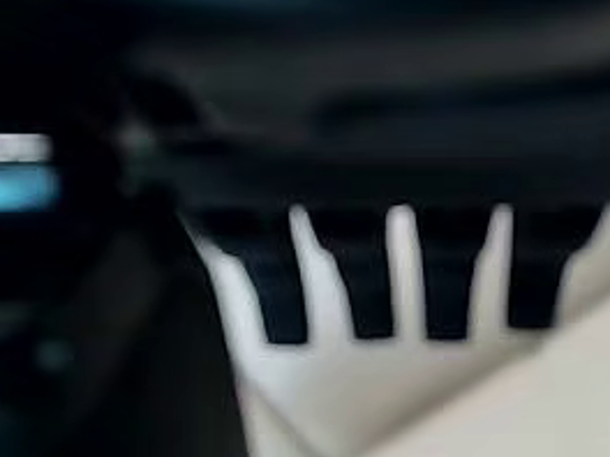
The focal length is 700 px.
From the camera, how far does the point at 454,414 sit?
0.489m

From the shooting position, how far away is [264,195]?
82mm

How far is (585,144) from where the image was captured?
6.6 cm

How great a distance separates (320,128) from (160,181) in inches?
0.77

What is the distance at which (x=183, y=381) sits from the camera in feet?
0.243

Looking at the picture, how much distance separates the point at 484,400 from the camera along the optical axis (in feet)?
1.570

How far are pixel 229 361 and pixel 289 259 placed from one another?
1.48 inches

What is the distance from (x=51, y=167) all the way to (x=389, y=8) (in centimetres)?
3.4

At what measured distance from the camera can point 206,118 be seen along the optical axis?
66 mm

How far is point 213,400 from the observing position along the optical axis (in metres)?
0.078

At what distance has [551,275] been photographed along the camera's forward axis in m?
0.123

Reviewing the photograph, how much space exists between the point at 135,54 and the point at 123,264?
0.063 feet

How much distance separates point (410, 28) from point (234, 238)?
0.065 m

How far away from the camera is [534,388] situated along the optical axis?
17.55 inches

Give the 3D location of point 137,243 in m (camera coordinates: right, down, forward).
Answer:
(-0.015, 0.002, 0.070)

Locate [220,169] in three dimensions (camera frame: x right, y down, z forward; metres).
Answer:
(-0.008, -0.006, 0.076)

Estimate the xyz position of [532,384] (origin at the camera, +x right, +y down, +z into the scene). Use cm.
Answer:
(15.4, 10.5, 45.0)
